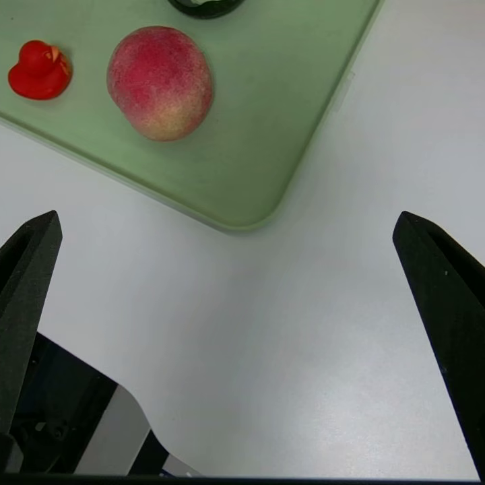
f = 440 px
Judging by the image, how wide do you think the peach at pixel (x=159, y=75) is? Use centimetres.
About 6.7 cm

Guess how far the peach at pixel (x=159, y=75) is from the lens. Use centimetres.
About 27.4 cm

